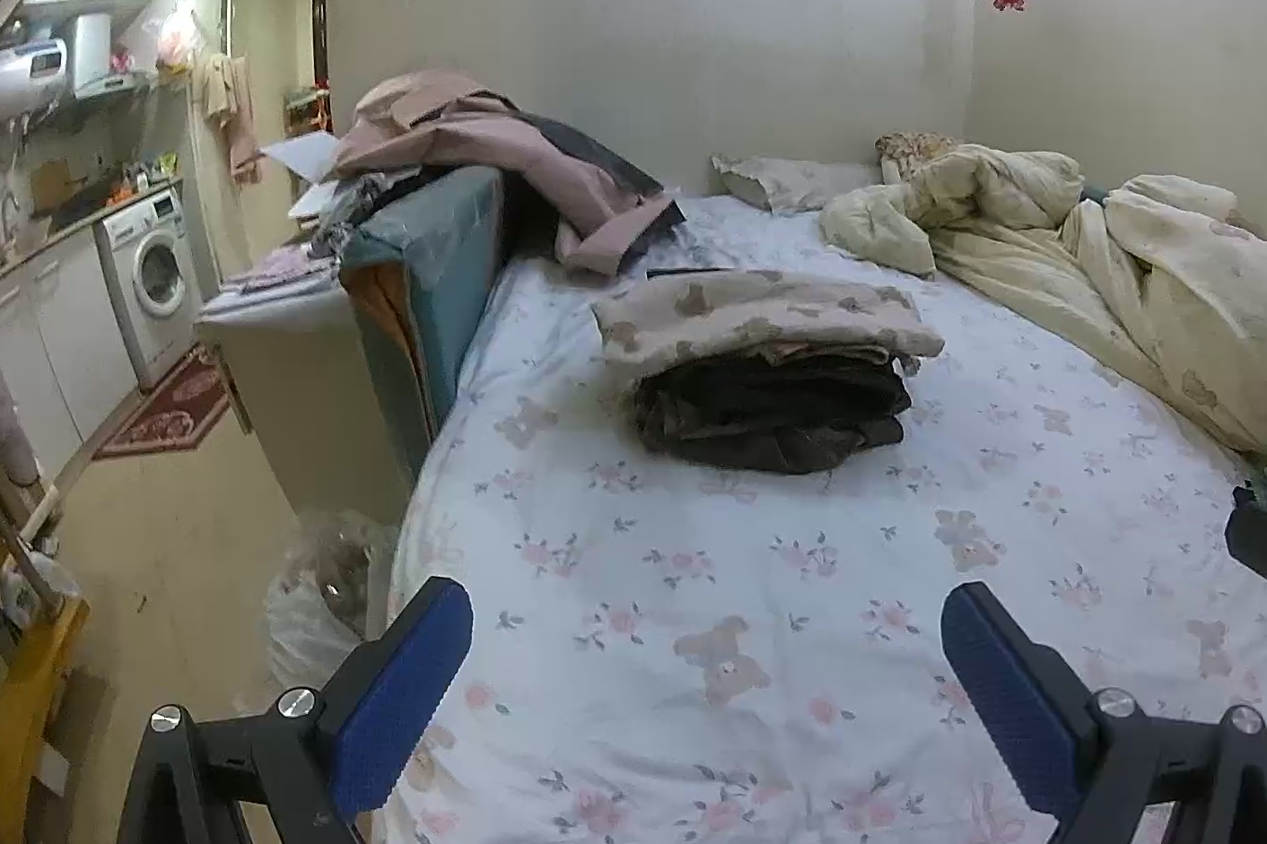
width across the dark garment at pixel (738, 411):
0.10 m
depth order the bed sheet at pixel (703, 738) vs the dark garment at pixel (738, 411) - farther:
the dark garment
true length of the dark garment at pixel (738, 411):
0.26 m
